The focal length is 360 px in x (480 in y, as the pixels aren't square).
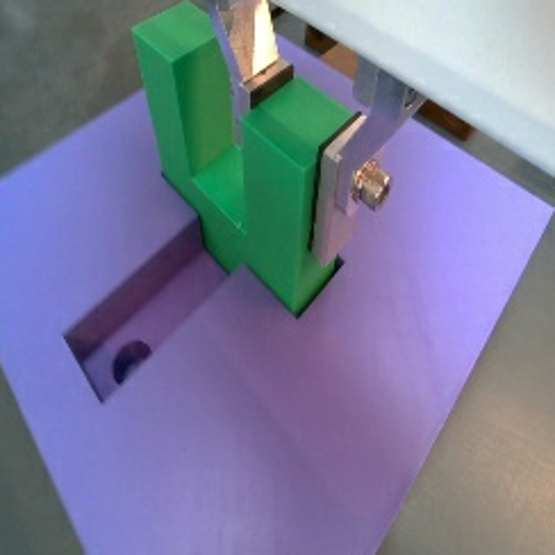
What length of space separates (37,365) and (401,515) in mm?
169

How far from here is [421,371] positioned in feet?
0.472

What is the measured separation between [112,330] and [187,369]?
0.053 meters

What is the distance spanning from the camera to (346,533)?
117 mm

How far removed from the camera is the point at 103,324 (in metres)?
0.167

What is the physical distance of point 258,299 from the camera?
160 millimetres

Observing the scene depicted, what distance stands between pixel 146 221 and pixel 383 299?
120mm

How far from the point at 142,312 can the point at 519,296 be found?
22.7 centimetres

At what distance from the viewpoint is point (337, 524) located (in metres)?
0.118

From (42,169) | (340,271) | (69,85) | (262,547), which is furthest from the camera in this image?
(69,85)

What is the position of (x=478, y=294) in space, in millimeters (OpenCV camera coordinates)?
(91, 6, 161)

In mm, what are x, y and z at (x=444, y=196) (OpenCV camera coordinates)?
(89, -32, 190)

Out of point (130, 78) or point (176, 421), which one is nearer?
point (176, 421)

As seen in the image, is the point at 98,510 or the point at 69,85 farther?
the point at 69,85

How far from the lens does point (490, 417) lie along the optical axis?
0.620 feet

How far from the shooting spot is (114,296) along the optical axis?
0.165m

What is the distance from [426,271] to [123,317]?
147 mm

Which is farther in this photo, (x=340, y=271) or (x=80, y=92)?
(x=80, y=92)

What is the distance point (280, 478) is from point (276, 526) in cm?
1.2

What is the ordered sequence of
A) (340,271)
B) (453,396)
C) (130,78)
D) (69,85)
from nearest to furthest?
(453,396) → (340,271) → (69,85) → (130,78)

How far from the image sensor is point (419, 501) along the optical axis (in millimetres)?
170

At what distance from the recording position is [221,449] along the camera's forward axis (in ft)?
0.425

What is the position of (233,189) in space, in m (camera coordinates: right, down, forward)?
(-0.022, -0.033, 0.179)
